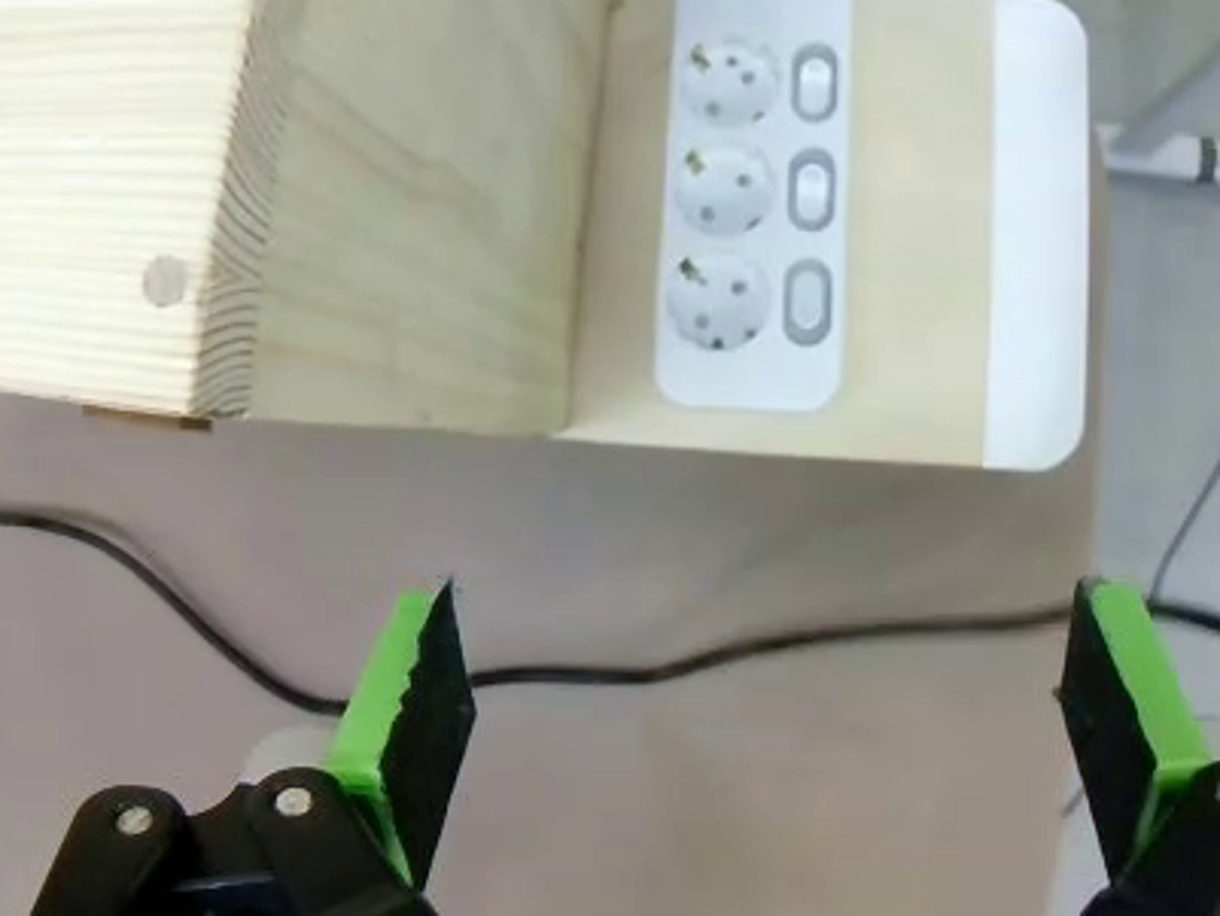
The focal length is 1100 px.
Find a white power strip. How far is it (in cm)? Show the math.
Location: (762, 31)
Opposite edges: (665, 180), (847, 185)
Span in the image = sqrt((847 - 665)^2 + (185 - 180)^2) = 182 px
Actual span ≈ 6.8 cm
Depth = focal length * actual span / span in the image = 1100 * 6.8 / 182 = 41.1 cm
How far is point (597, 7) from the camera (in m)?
0.435
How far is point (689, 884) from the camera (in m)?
0.458
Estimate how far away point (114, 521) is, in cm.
48.8
